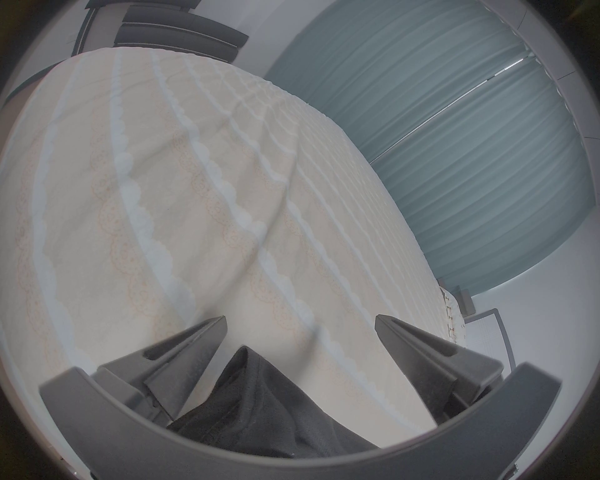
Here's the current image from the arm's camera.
1. How far apart are pixel (301, 288) and pixel (368, 237) in real space, point to point in cm?
22.8 cm
2. How far is pixel (368, 237) from me, looking through this camera in cm?
32.3 cm
3. is pixel (379, 221) further away than 70 cm from cam
nope
4. What distance is pixel (301, 288) from the camera at in cm?
15.2 cm
5. How much distance separates the camera from pixel (383, 177) in cm?
127.4 cm
6. farther from camera: pixel (388, 222) or pixel (313, 166)?
pixel (388, 222)
7. Is pixel (359, 204) in excess of 90 cm from the lens?
nope
